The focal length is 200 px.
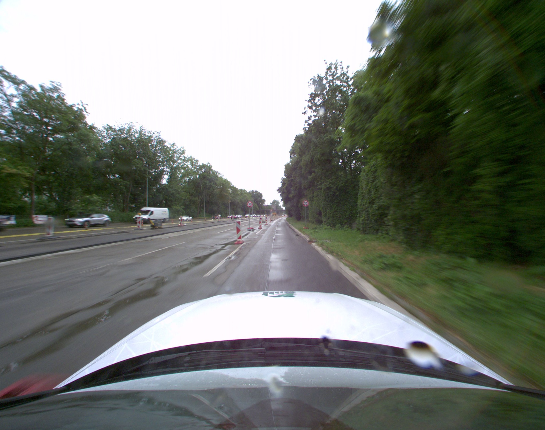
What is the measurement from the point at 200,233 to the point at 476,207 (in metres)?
17.0

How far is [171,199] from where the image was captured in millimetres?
41913

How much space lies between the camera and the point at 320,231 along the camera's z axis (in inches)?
653

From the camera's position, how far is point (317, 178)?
23.9m

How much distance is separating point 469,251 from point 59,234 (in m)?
22.9

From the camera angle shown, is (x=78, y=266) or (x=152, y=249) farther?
(x=152, y=249)

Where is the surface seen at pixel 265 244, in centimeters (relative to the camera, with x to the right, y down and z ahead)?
(-56, 159, 1073)

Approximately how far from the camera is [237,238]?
38.1ft

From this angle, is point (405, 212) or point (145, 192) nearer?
point (405, 212)

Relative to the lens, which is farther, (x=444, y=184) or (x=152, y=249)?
(x=152, y=249)

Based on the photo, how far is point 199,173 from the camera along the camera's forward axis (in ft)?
189

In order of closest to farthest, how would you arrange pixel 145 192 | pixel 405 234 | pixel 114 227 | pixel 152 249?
pixel 405 234, pixel 152 249, pixel 114 227, pixel 145 192

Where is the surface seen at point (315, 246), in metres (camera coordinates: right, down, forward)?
(1.79, 1.47, 9.26)

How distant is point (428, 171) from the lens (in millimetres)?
7039

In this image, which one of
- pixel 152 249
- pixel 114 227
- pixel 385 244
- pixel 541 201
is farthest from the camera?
pixel 114 227

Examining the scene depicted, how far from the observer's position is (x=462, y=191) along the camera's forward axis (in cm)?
571

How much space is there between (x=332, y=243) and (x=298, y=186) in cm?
2938

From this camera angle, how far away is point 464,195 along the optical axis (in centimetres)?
575

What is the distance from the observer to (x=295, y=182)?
37.6 m

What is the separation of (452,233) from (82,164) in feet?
117

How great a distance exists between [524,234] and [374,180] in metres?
7.33

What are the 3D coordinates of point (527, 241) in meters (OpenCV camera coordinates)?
(5.58, 0.61, 4.53)

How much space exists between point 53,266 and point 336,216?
60.9 ft
